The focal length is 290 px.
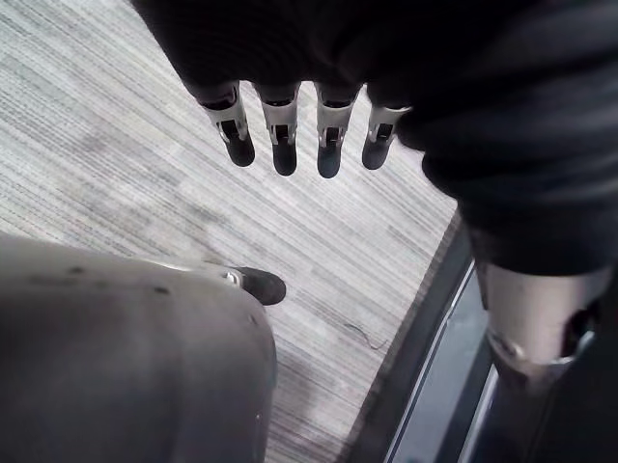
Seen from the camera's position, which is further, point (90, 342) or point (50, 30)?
point (50, 30)

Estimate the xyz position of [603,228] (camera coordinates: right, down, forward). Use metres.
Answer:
(0.059, -0.003, 0.061)

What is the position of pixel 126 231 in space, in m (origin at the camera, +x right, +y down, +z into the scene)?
(-0.335, -0.015, 0.512)

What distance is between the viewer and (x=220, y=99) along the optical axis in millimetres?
110

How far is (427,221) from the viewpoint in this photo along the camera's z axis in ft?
2.36

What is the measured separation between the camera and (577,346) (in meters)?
0.08

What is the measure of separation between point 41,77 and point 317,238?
553 millimetres

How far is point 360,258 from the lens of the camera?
65.4 centimetres

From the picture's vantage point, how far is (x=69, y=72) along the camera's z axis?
1.620ft

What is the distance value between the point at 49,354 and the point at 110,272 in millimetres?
44

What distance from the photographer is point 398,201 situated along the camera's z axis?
69.5cm

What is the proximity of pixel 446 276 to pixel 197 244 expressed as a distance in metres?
0.53

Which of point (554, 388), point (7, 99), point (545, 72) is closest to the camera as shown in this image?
point (545, 72)

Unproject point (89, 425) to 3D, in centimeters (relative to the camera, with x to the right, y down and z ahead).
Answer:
(-8.4, 6.8, 10.7)

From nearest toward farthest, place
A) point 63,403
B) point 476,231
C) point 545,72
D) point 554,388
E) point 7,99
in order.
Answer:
point 545,72, point 476,231, point 63,403, point 7,99, point 554,388

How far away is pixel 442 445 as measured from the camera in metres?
0.54

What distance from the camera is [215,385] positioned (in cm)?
15.8

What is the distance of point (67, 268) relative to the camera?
12.3 cm

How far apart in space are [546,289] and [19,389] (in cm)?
15.7

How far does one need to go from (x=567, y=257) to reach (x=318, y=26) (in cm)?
7.4

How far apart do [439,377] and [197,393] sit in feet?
1.72

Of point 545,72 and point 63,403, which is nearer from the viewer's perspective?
point 545,72

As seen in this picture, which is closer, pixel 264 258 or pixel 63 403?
pixel 63 403
